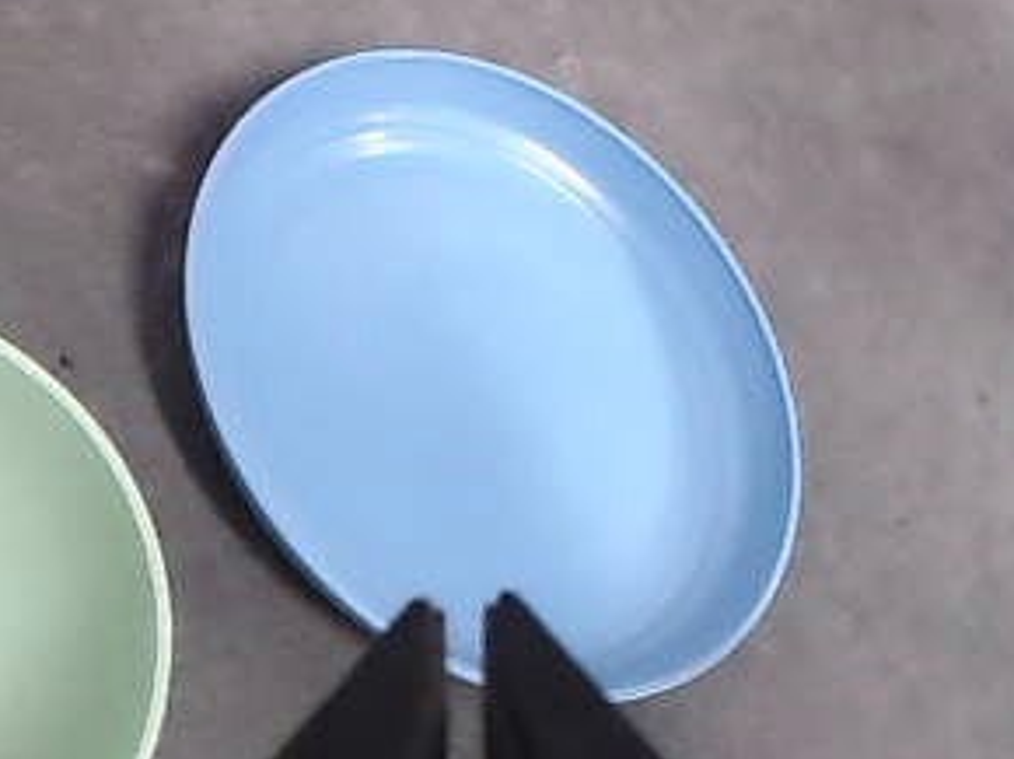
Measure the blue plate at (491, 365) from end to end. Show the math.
Actual size ≈ 19.8 cm
Edge pixels: (292, 78), (692, 677)
Apparent size = sqrt((692 - 292)^2 + (677 - 78)^2) = 720 px
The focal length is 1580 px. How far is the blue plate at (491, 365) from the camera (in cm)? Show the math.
Depth = focal length * actual size / apparent size = 1580 * 19.8 / 720 = 43.5 cm
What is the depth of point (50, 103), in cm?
43.1
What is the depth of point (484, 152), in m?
0.500
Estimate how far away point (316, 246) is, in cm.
44.8
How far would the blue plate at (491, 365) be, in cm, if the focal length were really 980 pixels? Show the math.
Depth = focal length * actual size / apparent size = 980 * 19.8 / 720 = 26.9 cm
